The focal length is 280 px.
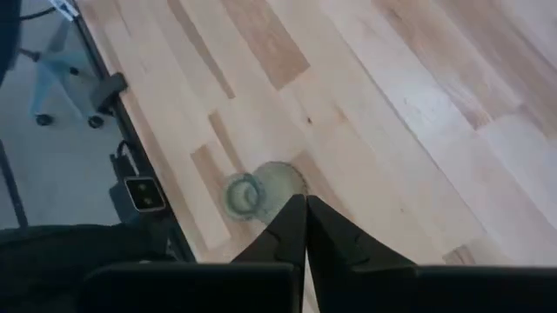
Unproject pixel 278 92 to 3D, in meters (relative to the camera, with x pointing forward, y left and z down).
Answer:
(0.314, 0.000, -0.073)

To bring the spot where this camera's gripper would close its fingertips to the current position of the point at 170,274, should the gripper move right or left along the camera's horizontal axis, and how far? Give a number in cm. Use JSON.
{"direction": "left", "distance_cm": 2.4}

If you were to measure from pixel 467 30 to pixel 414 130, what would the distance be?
0.342 ft

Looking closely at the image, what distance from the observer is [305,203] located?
0.092 meters

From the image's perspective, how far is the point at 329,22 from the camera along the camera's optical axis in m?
0.303

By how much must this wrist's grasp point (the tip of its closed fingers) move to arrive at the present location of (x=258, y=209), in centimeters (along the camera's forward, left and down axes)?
(11.5, 2.6, 2.2)

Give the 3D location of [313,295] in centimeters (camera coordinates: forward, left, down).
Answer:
(28.2, -3.5, 13.7)

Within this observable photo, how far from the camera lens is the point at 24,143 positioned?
1.632 metres

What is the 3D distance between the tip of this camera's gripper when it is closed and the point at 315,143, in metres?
0.192

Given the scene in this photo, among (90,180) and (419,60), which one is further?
(90,180)

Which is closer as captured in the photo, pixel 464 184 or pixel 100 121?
pixel 464 184

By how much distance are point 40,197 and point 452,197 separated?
1.971m

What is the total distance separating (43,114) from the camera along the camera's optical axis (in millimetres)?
1598

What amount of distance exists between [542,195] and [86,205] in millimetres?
1709

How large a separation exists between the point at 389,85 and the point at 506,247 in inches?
6.84

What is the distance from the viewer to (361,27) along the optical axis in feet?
0.959

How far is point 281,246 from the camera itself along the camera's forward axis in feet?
0.212

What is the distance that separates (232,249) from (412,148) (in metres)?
0.213

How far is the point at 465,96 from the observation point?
25.7cm

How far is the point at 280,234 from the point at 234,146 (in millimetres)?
261

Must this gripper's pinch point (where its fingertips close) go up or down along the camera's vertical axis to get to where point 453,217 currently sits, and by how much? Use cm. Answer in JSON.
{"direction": "down", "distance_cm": 3.5}

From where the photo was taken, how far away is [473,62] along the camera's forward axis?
10.15 inches

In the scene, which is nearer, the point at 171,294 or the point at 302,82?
the point at 171,294

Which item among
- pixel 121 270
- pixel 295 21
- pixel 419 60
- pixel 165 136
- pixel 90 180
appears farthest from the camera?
pixel 90 180

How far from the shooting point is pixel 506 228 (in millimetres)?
239

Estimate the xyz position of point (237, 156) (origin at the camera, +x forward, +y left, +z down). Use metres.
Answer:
(0.322, 0.047, -0.003)

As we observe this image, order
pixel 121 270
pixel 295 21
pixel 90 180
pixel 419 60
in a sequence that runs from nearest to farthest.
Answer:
pixel 121 270, pixel 419 60, pixel 295 21, pixel 90 180
